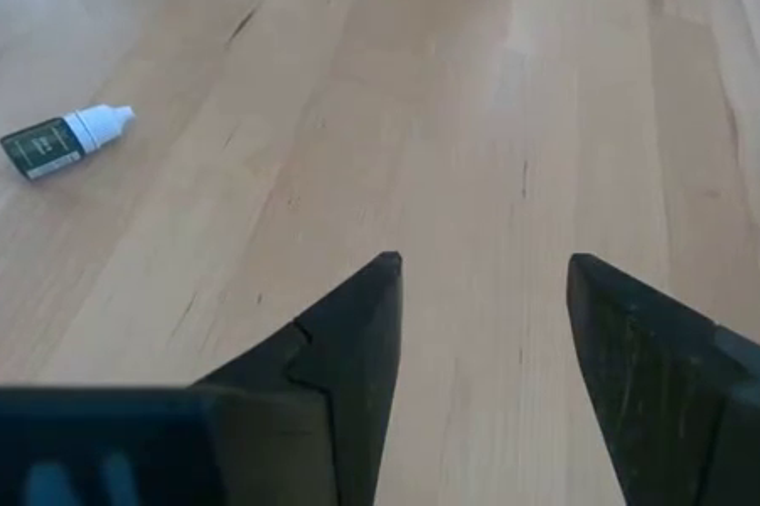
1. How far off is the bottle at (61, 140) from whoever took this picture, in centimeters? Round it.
22
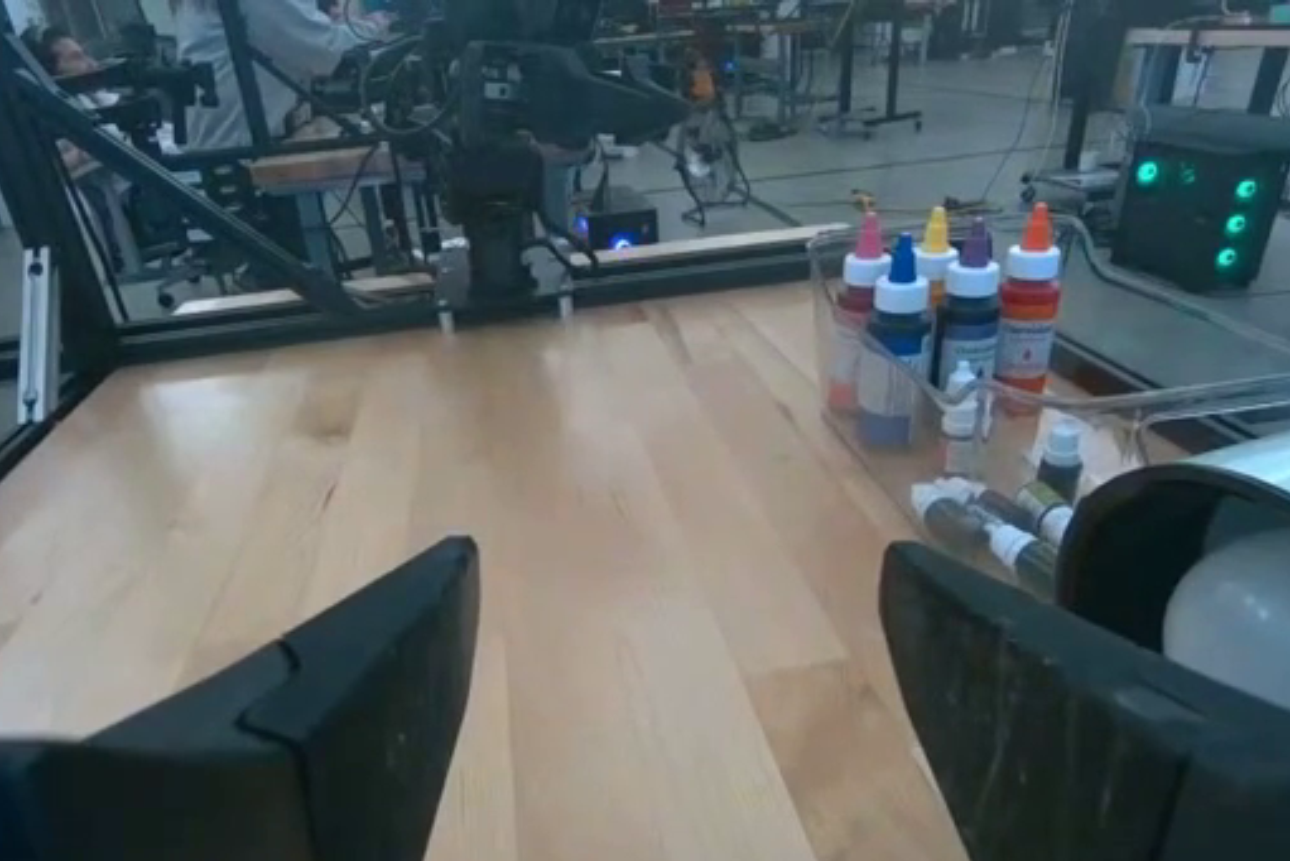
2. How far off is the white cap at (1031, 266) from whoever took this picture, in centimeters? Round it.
45
